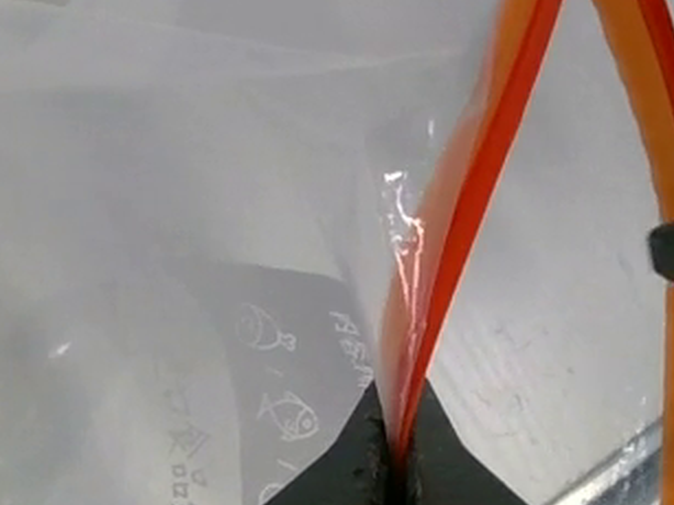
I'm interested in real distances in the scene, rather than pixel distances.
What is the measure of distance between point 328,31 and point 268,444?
15.2 centimetres

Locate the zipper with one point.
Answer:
[466,178]

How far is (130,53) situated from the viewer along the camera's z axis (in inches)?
11.88

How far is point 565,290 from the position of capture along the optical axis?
342mm

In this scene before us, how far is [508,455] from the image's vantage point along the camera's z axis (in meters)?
0.335

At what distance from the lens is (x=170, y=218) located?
0.997 feet

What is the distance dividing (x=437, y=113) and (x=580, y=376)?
121 mm

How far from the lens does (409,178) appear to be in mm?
329

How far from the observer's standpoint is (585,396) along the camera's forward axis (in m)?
0.343

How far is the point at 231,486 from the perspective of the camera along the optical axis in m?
0.308

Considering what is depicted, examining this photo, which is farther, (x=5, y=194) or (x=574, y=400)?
(x=574, y=400)

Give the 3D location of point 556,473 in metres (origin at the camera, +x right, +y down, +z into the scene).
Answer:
(0.090, 0.090, 0.340)

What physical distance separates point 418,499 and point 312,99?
241mm

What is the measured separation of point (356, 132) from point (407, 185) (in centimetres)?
2.8

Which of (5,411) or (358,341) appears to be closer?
(5,411)

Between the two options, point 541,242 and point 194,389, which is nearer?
point 194,389

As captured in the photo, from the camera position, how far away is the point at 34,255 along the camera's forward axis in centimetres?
29.3

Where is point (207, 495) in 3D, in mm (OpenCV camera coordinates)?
(-46, 86, 306)
